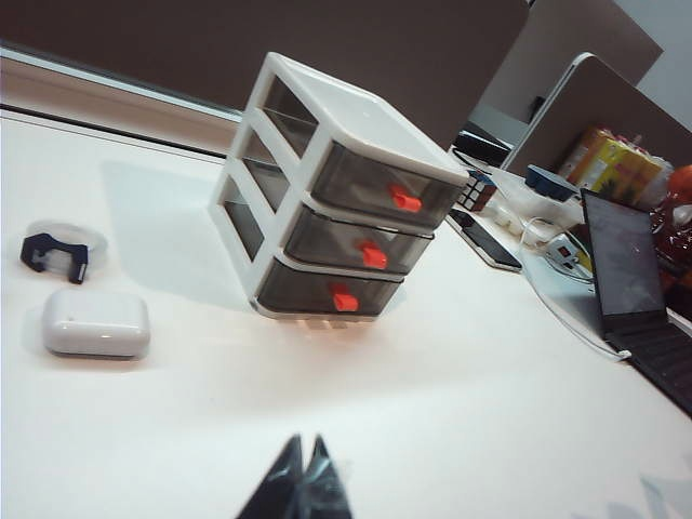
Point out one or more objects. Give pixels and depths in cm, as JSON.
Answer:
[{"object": "drawer", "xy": [336, 200], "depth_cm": 34.3}, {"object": "small black clip", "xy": [52, 252], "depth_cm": 32.1}, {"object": "laptop", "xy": [627, 280], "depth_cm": 79.2}, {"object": "white earphone case", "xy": [95, 323], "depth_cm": 28.0}]

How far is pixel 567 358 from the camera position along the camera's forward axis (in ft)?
1.933

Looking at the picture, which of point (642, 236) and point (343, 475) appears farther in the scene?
point (642, 236)

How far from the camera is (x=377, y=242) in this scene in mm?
388

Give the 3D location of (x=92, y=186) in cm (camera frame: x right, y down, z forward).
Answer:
(-22.7, -6.4, 42.7)

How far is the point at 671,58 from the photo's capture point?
6.141 feet

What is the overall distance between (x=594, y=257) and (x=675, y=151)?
2.777 feet

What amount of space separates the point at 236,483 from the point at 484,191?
30.26 inches

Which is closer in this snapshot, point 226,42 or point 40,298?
point 40,298

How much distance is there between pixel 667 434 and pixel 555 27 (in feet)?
3.410

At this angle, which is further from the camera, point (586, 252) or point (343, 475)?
point (586, 252)

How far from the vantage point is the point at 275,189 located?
40.7cm

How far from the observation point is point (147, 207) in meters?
0.440

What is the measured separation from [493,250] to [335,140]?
0.502m

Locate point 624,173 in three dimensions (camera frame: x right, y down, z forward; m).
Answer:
(0.569, -0.185, 1.043)

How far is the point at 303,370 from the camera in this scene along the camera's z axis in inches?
14.10

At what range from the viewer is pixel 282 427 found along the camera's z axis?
0.307 m

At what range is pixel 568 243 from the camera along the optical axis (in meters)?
0.904
